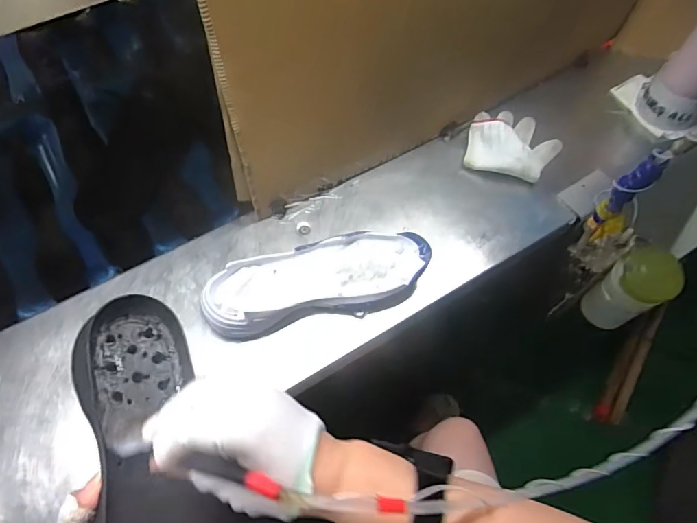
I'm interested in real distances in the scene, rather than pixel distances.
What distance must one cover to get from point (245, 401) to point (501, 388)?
3.363ft

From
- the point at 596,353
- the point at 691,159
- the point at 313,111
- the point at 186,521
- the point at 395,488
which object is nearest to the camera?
the point at 395,488

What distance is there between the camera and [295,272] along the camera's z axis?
1.911ft

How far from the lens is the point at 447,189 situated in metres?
0.69

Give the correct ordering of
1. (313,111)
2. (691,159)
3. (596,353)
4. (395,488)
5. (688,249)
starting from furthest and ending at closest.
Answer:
(596,353) → (688,249) → (691,159) → (313,111) → (395,488)

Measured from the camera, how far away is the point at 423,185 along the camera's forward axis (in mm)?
687

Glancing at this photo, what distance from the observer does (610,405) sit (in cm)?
135.9

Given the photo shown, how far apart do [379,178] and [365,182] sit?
0.072 ft

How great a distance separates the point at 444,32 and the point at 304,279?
403 mm

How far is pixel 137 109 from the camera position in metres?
0.62

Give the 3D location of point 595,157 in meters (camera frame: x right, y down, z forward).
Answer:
(0.373, -0.158, 0.741)

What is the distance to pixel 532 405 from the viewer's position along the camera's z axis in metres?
1.23

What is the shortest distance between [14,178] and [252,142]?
400 mm

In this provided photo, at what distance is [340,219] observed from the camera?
0.64 metres

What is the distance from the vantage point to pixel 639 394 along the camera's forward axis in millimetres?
1363

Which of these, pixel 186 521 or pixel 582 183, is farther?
pixel 582 183

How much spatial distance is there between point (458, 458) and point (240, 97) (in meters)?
0.62

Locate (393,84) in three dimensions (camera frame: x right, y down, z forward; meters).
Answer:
(0.063, -0.254, 0.677)

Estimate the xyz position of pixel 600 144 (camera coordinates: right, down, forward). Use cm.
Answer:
(39.4, -18.4, 76.7)

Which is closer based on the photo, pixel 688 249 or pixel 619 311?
pixel 619 311

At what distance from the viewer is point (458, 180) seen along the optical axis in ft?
2.30

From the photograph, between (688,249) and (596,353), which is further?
(596,353)

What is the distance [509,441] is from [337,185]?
0.90m
